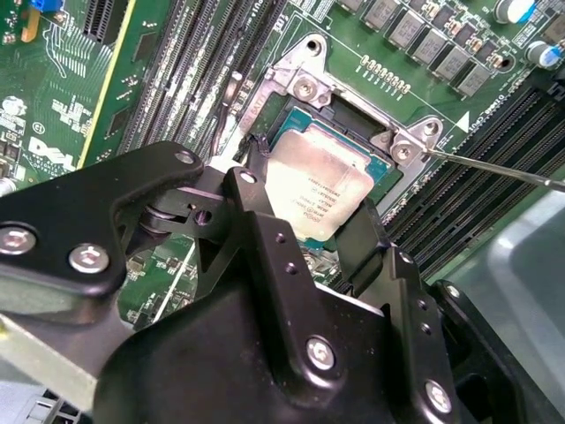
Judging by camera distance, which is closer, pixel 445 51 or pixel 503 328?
pixel 445 51

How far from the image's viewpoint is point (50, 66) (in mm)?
135

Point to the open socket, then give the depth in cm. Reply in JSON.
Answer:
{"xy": [340, 115], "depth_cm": 13.9}

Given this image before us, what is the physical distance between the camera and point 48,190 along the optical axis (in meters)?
0.07

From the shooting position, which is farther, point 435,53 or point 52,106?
point 52,106

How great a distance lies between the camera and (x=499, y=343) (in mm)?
103

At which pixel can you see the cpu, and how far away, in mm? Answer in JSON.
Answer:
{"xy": [320, 187], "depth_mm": 148}

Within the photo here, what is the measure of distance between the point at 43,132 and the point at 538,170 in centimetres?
21.1

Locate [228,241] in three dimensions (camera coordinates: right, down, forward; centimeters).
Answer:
(-1.5, 0.9, 10.0)

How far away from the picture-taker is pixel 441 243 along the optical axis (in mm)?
167

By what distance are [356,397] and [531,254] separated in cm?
12.6

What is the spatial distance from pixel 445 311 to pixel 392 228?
5.8cm

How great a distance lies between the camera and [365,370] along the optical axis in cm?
7.5

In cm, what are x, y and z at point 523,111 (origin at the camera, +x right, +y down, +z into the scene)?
(9.3, -3.7, 13.2)

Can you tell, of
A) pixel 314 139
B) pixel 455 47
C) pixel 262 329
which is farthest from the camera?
pixel 314 139

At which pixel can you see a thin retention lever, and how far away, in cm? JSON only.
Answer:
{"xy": [494, 168], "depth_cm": 10.9}

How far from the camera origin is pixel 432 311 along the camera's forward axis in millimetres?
96

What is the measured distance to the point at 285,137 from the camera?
5.47 inches

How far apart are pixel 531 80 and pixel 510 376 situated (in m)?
0.10

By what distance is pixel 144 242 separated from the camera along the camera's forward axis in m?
0.10
